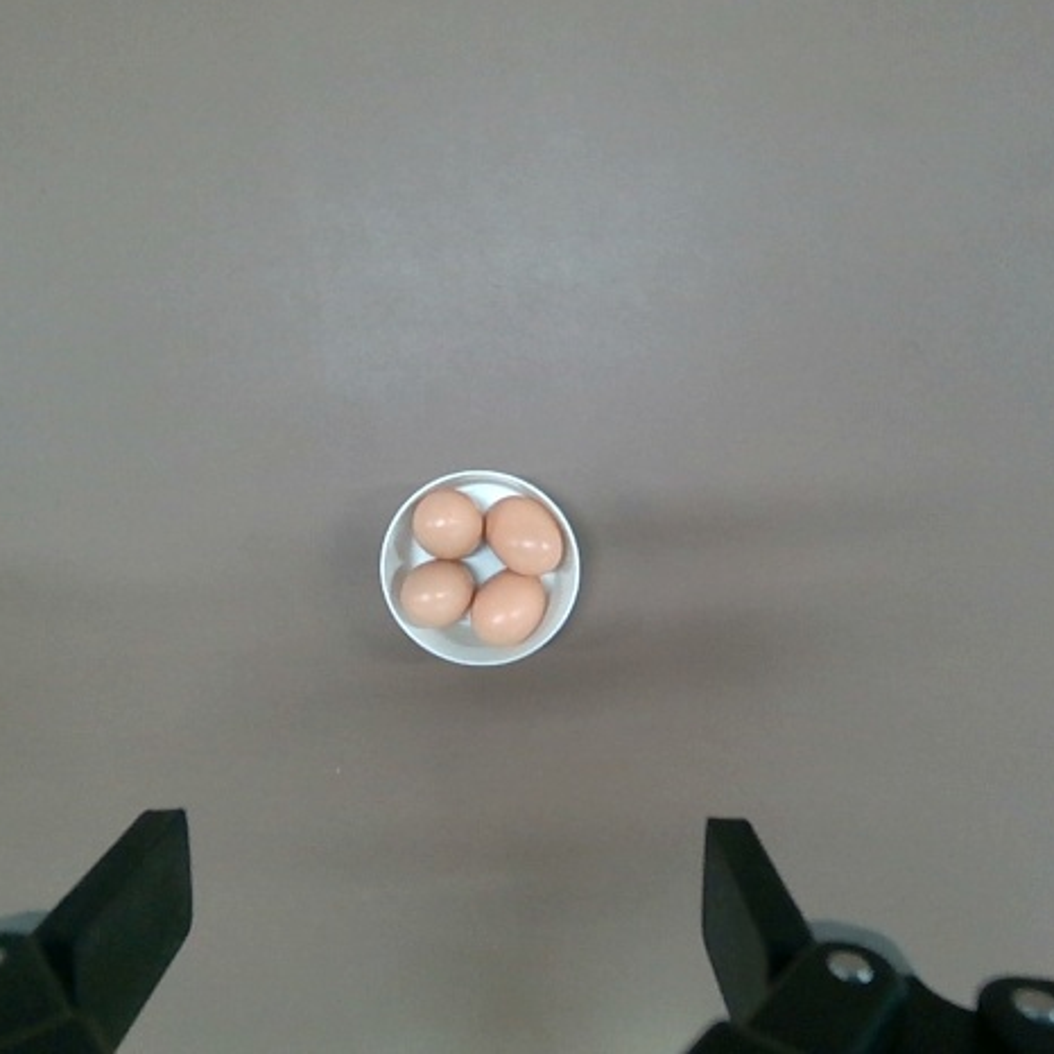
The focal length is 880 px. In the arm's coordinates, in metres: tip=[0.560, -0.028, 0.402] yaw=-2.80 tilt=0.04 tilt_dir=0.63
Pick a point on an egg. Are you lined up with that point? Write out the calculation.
Egg: pixel (523, 534)
Spot straight below the gripper: (511, 538)
Gap right in the image ≈ 0.007 m
Gap up in the image ≈ 0.002 m
Image right, in the arm's axes = (cos(yaw), sin(yaw)) = (cos(-2.80), sin(-2.80)) = (-0.942, -0.335)
Image up, in the arm's axes = (-sin(yaw), cos(yaw)) = (0.335, -0.942)
Move = gap right × image right + gap up × image up = 0.007 × (-0.942, -0.335) + 0.002 × (0.335, -0.942) = (-0.006, -0.004) m
New position = tip + move = (0.560, -0.028) + (-0.006, -0.004) = (0.554, -0.032) m
Length of the move = √((-0.006)² + (-0.004)²) = 0.007 m
Lined up (within 0.02 m)? 0.007 < 0.02, so yes
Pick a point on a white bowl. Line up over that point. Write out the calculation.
White bowl: pixel (489, 487)
Spot straight below the gripper: (511, 538)
Gap right in the image ≈ -0.015 m
Gap up in the image ≈ 0.027 m
Image right, in the arm's axes = (cos(yaw), sin(yaw)) = (cos(-2.80), sin(-2.80)) = (-0.942, -0.335)
Image up, in the arm's axes = (-sin(yaw), cos(yaw)) = (0.335, -0.942)
Move = gap right × image right + gap up × image up = -0.015 × (-0.942, -0.335) + 0.027 × (0.335, -0.942) = (0.023, -0.020) m
New position = tip + move = (0.560, -0.028) + (0.023, -0.020) = (0.583, -0.048) m
Length of the move = √(0.023² + (-0.020)²) = 0.030 m
Lined up before moving (within 0.02 m)? 0.030 ≥ 0.02, so no
